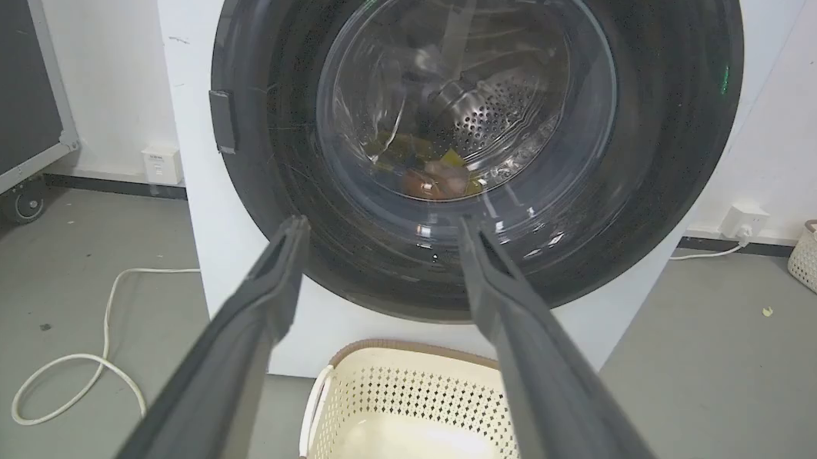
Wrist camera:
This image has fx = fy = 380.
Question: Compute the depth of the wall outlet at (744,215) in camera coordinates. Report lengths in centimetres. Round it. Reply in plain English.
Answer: From the viewpoint of this photo, the wall outlet at (744,215) is 103 centimetres away.

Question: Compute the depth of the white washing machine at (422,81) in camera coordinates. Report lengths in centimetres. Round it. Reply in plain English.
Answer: From the viewpoint of this photo, the white washing machine at (422,81) is 42 centimetres away.

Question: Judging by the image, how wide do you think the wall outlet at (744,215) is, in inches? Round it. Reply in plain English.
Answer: The wall outlet at (744,215) measures 4 inches across.

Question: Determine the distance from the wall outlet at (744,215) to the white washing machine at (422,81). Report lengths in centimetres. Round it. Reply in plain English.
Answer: In the real scene, the wall outlet at (744,215) and the white washing machine at (422,81) are separated by 117 centimetres, point to point.

